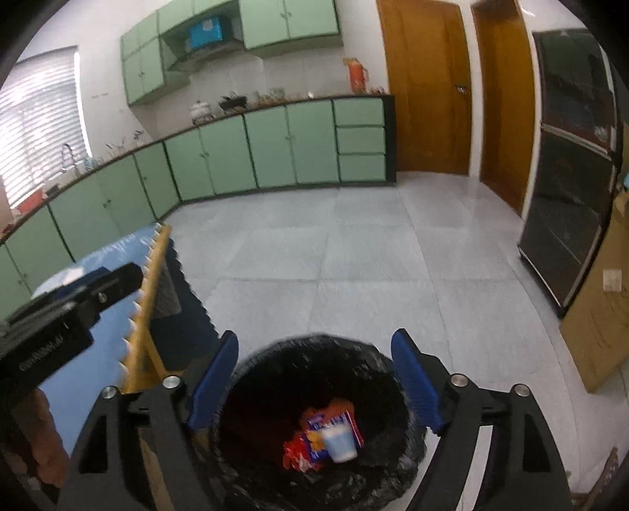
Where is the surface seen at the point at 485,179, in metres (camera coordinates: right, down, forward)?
(1.810, -0.944, 1.964)

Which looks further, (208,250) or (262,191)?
(262,191)

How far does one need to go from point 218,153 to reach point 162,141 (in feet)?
2.302

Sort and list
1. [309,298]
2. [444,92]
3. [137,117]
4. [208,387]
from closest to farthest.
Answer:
[208,387]
[309,298]
[444,92]
[137,117]

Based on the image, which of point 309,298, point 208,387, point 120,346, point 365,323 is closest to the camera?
point 208,387

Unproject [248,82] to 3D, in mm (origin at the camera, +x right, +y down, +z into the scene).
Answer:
(-681, -1913, 1883)

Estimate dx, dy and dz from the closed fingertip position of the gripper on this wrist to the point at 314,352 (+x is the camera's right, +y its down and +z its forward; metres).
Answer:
(-0.002, 0.121, 0.305)

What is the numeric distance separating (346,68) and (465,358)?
8.071 feet

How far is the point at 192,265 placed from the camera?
1.285m

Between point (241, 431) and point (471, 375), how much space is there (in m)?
0.668

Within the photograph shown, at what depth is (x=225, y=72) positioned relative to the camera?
180.8 centimetres

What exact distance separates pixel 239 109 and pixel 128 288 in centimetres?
238.4

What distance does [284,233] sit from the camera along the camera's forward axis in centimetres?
142.6

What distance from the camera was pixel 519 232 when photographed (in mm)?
1181

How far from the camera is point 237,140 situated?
5.941ft

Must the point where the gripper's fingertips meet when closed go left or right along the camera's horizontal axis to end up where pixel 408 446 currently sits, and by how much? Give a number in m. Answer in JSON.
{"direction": "right", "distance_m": 0.143}

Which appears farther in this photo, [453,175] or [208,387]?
[453,175]

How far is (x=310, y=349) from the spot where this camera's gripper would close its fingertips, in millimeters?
325

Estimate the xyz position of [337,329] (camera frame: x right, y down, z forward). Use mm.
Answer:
(79, 217, 828)

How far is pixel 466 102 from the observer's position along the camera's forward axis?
165.0 centimetres

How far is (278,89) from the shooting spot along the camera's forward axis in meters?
1.579

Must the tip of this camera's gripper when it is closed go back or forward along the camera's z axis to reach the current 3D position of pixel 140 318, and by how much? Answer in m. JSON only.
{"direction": "forward", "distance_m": 0.128}

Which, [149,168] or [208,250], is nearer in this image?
[208,250]

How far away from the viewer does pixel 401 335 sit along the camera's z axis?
102 mm

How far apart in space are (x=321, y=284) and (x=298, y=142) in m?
1.317

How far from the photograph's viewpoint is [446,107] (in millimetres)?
1760

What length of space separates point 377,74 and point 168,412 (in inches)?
102.06
